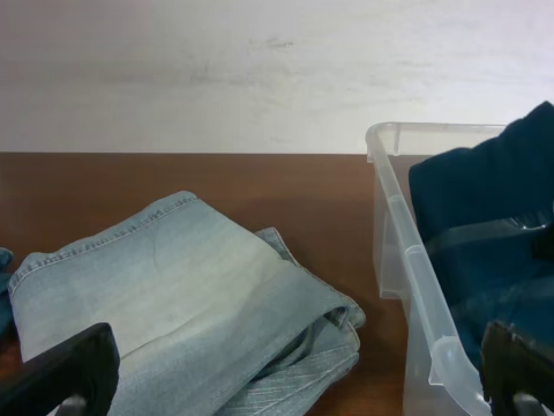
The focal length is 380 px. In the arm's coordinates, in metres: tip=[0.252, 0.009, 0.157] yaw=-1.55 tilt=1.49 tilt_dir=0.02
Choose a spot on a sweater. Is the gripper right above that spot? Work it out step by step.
Sweater: at (510, 198)
Going straight down, the gripper lands: below the image
Gap right in the image ≈ 0.141 m
Gap up in the image ≈ 0.154 m
Image right, in the arm's axes = (cos(yaw), sin(yaw)) = (cos(-1.55), sin(-1.55)) = (0.021, -1.000)
Image up, in the arm's axes = (-sin(yaw), cos(yaw)) = (1.000, 0.021)
Move = gap right * image right + gap up * image up = 0.141 * (0.021, -1.000) + 0.154 * (1.000, 0.021) = (0.157, -0.138) m
Target = tip + move = (0.252, 0.009) + (0.157, -0.138) = (0.409, -0.129) m
Distance to move = sqrt(0.157^2 + (-0.138)^2) = 0.209 m
Lined up (within 0.02 m)? 0.209 >= 0.02, so no
